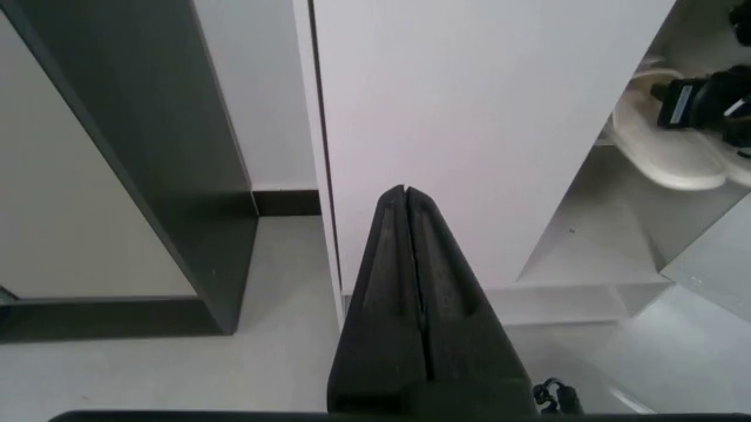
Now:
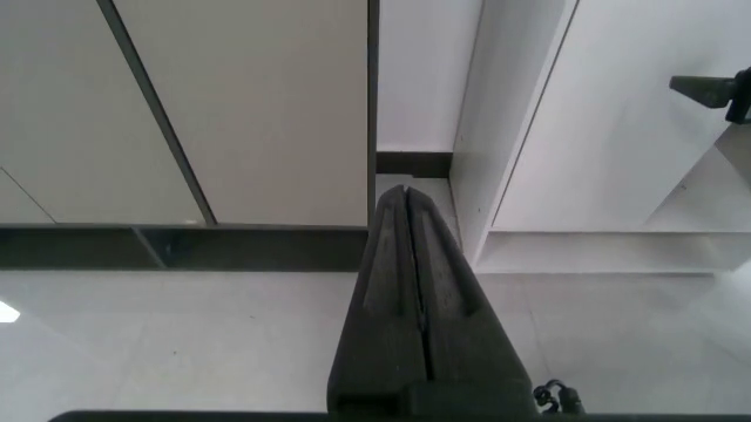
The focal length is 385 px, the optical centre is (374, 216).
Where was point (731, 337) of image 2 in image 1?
[630, 400]
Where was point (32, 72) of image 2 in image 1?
out of view
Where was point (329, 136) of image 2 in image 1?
[81, 208]
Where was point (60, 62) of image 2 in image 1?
out of view
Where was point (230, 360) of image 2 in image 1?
out of view
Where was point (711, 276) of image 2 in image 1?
[614, 323]
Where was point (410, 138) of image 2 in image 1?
[282, 175]
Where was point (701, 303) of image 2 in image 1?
[601, 358]
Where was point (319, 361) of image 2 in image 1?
out of view
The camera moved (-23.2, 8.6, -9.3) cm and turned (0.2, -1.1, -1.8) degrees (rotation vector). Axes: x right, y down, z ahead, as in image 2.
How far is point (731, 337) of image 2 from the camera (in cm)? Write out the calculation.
Same point in image 1: (630, 400)
Lens distortion: small
Without the rotation = (630, 400) rotated by (-0.2, 1.1, 1.8) degrees = (635, 412)
Disparity in x = 635 − 731 = -96 px
Pixels from centre = 635 − 374 = 261 px
Depth = (focal length × move right − pixels from centre × move ahead) / disparity = (385 × (-23.2) − 261 × (-9.3)) / (-96) = (-8932 − (-2427.3)) / (-96) = -6504.7 / (-96) = 67.8 cm
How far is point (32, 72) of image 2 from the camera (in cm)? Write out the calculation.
Same point in image 1: out of view, so can't triangulate
Depth ≈ 42.3 cm
